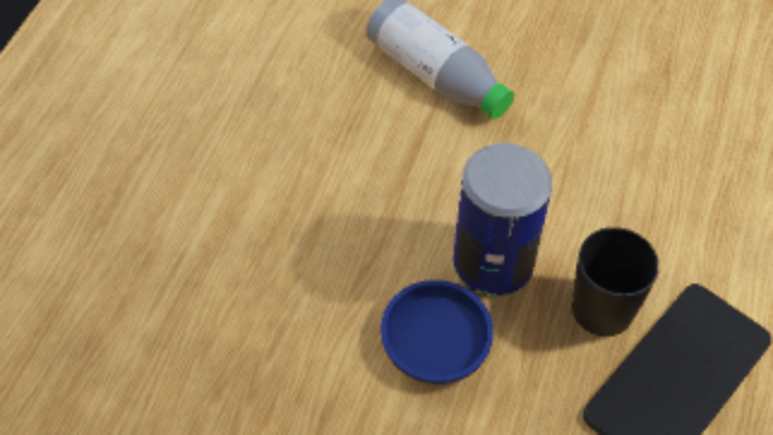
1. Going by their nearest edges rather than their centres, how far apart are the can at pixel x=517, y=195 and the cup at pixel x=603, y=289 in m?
0.031
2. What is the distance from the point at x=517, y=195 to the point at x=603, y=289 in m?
0.094
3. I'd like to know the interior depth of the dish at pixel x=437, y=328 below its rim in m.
0.012
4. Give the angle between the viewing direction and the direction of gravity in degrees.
33
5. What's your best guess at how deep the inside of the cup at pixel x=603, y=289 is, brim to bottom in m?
0.070
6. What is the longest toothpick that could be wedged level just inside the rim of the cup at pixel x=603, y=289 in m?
0.056
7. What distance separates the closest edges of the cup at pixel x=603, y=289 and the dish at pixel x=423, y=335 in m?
0.066
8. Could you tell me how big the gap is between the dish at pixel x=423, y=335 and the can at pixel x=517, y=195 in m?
0.008
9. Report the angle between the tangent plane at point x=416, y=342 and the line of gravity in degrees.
90
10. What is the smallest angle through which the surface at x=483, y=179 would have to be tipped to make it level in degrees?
1
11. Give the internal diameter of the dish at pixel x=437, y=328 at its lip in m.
0.078
